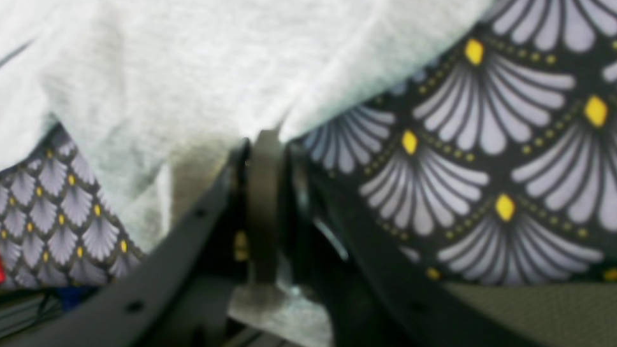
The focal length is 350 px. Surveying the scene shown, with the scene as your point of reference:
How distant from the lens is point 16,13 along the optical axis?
7.82 inches

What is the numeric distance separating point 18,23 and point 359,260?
0.817ft

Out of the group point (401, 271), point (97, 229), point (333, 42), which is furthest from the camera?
point (97, 229)

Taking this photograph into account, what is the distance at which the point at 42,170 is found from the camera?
0.647ft

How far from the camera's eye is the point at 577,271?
86mm

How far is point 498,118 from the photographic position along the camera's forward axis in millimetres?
91

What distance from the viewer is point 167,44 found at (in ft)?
0.45

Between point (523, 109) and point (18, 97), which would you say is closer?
point (523, 109)

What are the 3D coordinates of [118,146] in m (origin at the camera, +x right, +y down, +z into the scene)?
(-0.080, -0.011, 0.140)

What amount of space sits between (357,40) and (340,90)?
0.048ft

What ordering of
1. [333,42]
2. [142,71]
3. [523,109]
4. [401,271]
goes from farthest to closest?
[142,71] > [333,42] > [523,109] > [401,271]

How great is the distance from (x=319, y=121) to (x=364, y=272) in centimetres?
5.1

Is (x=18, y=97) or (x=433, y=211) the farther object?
(x=18, y=97)

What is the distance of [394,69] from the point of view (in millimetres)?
100

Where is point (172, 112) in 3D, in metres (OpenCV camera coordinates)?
(-0.054, -0.024, 0.134)

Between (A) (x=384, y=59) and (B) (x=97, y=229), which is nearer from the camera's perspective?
(A) (x=384, y=59)

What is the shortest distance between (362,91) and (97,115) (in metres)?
0.11

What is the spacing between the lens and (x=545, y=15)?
0.09 meters

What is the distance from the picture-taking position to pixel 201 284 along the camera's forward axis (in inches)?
2.76

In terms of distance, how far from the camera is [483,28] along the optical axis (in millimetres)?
92

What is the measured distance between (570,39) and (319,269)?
7.9cm

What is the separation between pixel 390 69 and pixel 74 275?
197 mm

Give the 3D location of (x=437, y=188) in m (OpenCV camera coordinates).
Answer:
(0.034, 0.004, 0.097)
